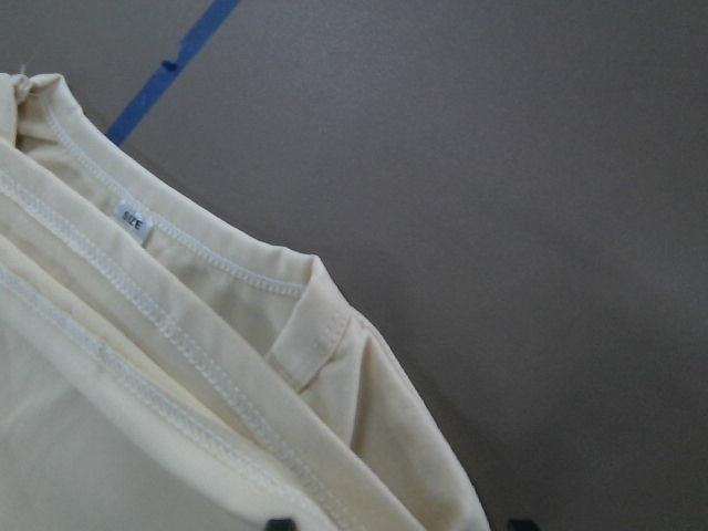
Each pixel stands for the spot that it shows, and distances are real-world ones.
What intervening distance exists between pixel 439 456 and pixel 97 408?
4.84 inches

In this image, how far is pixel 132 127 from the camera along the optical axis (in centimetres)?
21.2

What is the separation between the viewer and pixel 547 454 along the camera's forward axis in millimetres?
154

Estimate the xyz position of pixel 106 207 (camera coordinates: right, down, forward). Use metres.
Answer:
(-0.101, -0.023, 0.207)

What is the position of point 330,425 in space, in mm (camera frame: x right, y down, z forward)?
(-8, 52, 166)

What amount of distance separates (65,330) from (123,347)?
26 millimetres

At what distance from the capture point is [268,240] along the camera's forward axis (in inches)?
7.39

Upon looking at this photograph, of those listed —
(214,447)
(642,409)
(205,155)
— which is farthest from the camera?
(205,155)

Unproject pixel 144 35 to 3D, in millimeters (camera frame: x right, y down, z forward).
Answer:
(-89, -97, 217)

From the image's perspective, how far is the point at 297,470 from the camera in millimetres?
163

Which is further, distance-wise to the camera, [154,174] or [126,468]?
[154,174]

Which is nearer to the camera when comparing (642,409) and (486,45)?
(642,409)

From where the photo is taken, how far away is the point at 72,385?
7.48 inches

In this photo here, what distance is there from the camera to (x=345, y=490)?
159mm

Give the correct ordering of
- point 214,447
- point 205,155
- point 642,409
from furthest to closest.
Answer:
point 205,155 > point 214,447 > point 642,409

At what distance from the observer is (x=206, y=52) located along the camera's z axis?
20.7 centimetres

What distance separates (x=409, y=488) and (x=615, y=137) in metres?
0.128

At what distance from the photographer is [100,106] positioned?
21.8 cm

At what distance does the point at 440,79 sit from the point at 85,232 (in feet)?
0.485

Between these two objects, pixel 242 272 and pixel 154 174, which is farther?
pixel 154 174

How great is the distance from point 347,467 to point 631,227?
114mm

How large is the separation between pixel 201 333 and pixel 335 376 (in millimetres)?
52

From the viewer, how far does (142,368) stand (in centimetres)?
18.2
